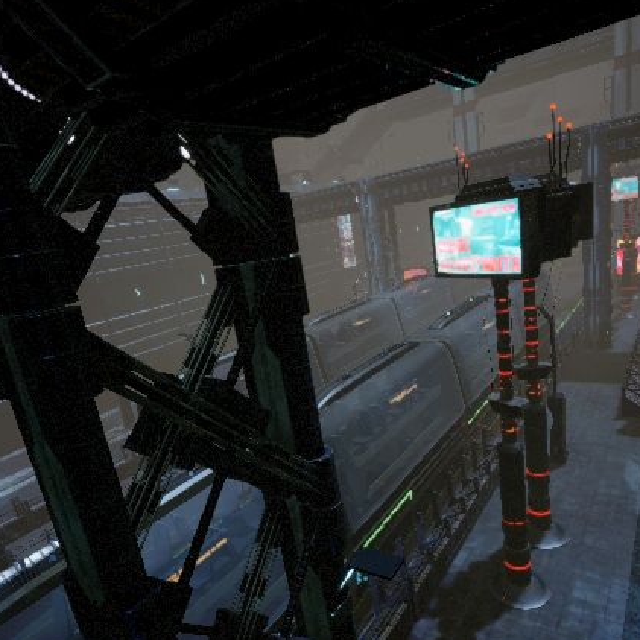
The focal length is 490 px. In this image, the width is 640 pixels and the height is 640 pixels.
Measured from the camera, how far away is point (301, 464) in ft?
18.3

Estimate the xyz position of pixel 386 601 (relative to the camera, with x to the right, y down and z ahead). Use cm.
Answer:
(164, 693, 1138)

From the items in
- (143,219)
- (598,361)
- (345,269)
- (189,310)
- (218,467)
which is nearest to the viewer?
(218,467)

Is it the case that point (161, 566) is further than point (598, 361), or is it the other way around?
point (598, 361)

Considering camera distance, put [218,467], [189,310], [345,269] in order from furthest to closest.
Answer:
1. [345,269]
2. [189,310]
3. [218,467]

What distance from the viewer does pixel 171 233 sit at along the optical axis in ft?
121

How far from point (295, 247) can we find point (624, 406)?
65.0ft

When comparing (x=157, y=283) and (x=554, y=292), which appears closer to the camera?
(x=157, y=283)

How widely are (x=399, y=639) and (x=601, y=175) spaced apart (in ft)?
84.0

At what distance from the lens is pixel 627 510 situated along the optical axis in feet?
46.0

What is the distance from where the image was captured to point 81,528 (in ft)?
11.8

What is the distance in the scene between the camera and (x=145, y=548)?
1686 cm

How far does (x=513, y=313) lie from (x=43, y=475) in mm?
23463

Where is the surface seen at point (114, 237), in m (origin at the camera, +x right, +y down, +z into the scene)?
(-13.88, -5.42, 33.16)

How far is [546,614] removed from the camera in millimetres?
10709

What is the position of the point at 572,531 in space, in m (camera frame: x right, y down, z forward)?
(7.13, 6.00, 13.43)

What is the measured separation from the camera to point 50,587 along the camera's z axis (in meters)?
6.70

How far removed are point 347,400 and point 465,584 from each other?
12390 mm

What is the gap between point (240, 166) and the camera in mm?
5192

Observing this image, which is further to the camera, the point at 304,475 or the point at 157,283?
the point at 157,283

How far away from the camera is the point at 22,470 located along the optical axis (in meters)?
24.1

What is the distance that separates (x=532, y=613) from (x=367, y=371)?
7265 millimetres

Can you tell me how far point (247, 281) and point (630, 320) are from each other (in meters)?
35.8
